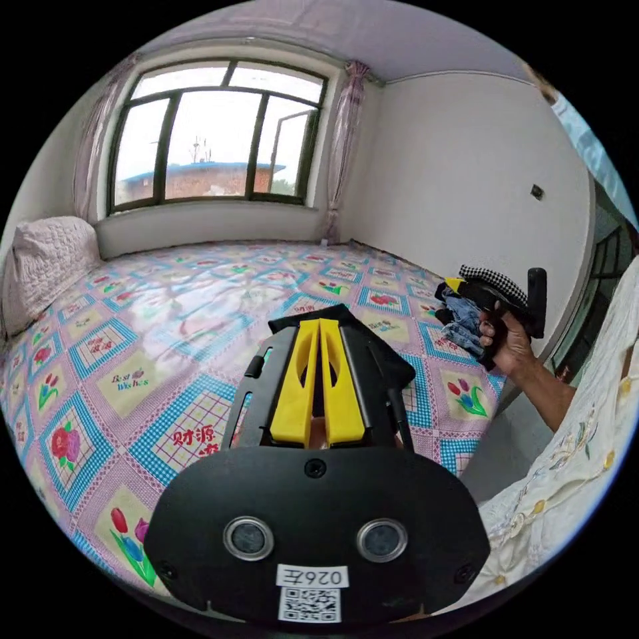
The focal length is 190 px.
Prompt: Estimate the camera's range to point (218, 241).
A. 1.54m
B. 0.74m
Response: A.

Prompt: Roughly how far is point (227, 296) from point (233, 212) in the actual scene?
A. 2.48m
B. 1.31m
C. 0.70m
D. 0.37m
Response: B.

Prompt: Let me know the depth of point (172, 203).
A. 0.64m
B. 1.19m
Response: B.

